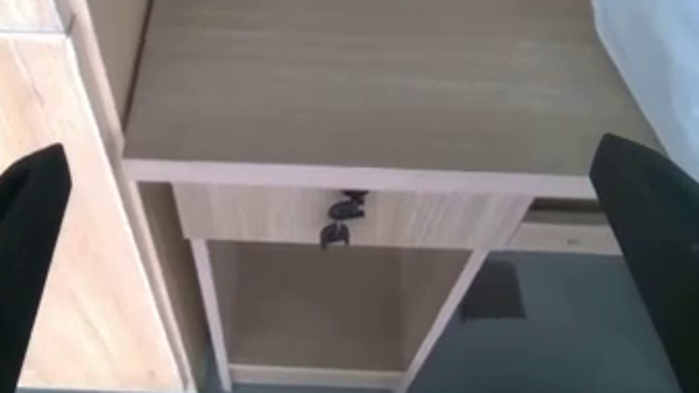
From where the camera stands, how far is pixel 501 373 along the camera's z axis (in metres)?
1.201

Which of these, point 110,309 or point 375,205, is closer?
point 375,205

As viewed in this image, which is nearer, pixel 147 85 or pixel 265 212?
pixel 147 85

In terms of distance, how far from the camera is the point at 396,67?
0.561 meters

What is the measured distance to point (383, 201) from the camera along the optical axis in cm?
56.8

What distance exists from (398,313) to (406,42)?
60.6 centimetres

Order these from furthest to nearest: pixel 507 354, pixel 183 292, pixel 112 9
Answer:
pixel 507 354
pixel 183 292
pixel 112 9

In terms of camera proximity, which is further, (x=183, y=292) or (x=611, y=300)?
(x=611, y=300)

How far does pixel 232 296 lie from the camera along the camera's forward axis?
3.357 ft

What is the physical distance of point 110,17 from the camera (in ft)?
1.515

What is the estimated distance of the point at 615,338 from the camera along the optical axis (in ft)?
4.141

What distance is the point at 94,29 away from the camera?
1.380 feet

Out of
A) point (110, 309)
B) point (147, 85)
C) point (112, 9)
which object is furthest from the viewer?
point (110, 309)

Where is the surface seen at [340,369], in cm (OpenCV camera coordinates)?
(-1.9, 25.9, 104.1)

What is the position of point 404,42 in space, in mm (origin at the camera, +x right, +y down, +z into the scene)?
(42, -126, 578)

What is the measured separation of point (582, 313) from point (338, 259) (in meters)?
0.460

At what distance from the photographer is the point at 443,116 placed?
0.538 m

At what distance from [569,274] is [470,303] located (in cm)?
20.2

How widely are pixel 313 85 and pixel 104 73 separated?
0.163 metres

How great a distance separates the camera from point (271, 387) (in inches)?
44.70

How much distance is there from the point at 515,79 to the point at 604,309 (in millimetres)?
842

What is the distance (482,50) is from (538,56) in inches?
1.79

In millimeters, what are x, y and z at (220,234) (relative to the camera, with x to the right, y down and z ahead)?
(-118, 35, 611)
